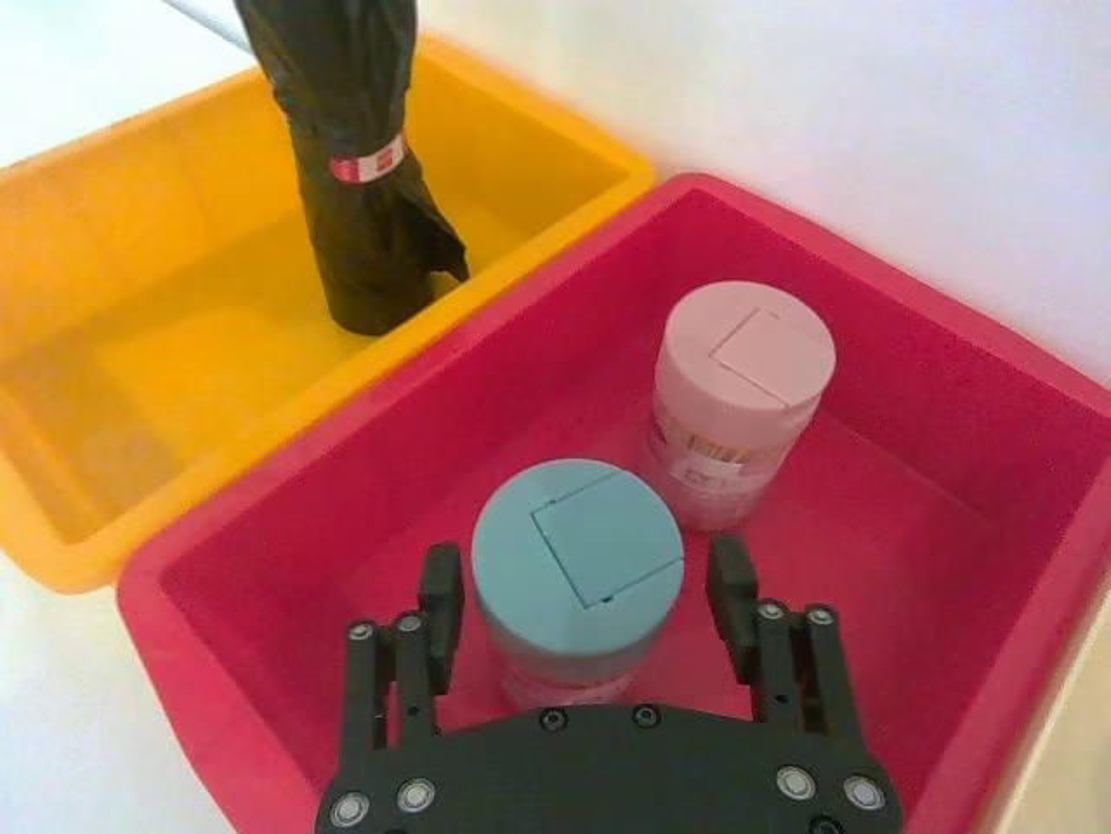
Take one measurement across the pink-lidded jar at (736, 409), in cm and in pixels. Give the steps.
Real size: about 4.6 cm
Endpoints: (657, 374), (798, 437)
Apparent size = sqrt((798 - 657)^2 + (437 - 374)^2) = 154 px
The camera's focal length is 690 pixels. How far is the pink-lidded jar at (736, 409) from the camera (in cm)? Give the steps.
Depth = focal length * real size / apparent size = 690 * 4.6 / 154 = 20.6 cm
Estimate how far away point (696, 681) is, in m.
0.220
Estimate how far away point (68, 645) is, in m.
0.224
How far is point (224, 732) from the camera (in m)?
0.147
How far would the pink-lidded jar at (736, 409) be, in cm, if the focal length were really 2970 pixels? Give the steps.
Depth = focal length * real size / apparent size = 2970 * 4.6 / 154 = 88.7 cm
